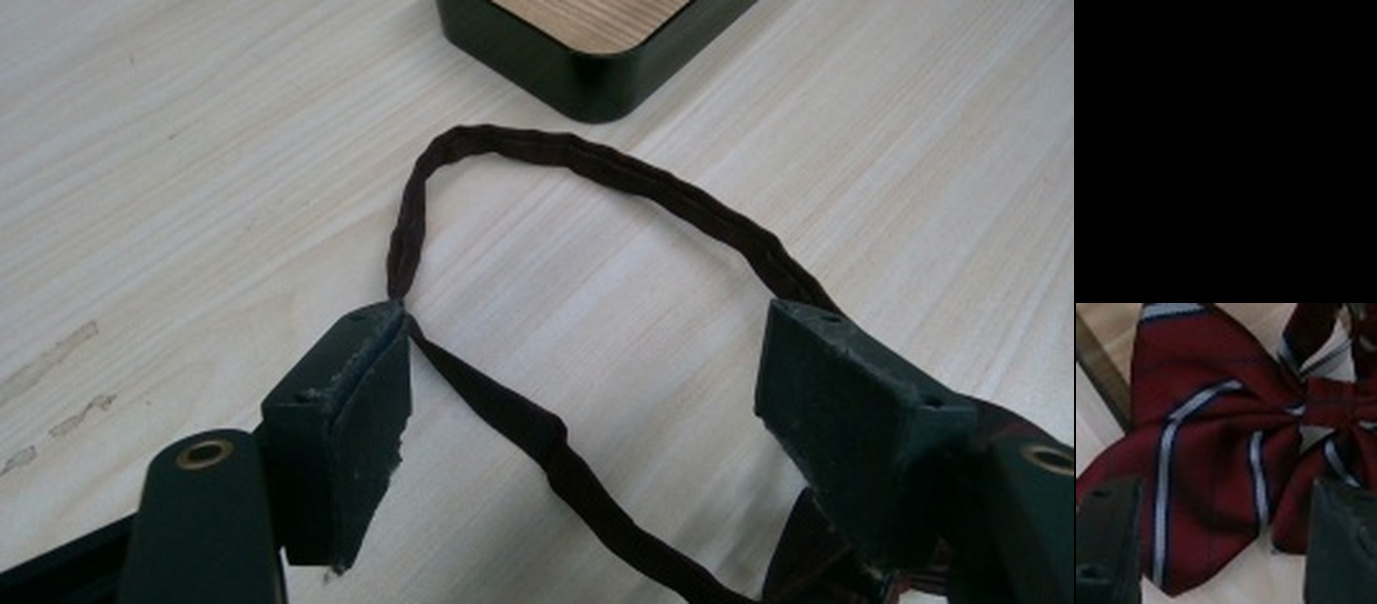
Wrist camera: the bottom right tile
- I want to know how far pixel column 1272, row 582 is from the camera. I need it in millimetres. Tell me briefly.
- Pixel column 1272, row 582 appears at a camera distance of 242 mm.
- I want to know how far pixel column 1272, row 559 is from the camera. I need it in millimetres. Tell me briefly.
- Pixel column 1272, row 559 appears at a camera distance of 243 mm.
- I want to know how far pixel column 1332, row 341 is from the camera. I need it in millimetres. Tell me briefly.
- Pixel column 1332, row 341 appears at a camera distance of 244 mm.
- I want to know how far pixel column 1258, row 574 is from the camera. I need it in millimetres. Tell me briefly.
- Pixel column 1258, row 574 appears at a camera distance of 242 mm.
- I want to know how far pixel column 1286, row 407 is from the camera. I need it in millimetres. Tell me briefly.
- Pixel column 1286, row 407 appears at a camera distance of 204 mm.
- I want to know how far pixel column 1232, row 356 is from the camera. I need it in millimetres. Tell me briefly.
- Pixel column 1232, row 356 appears at a camera distance of 197 mm.
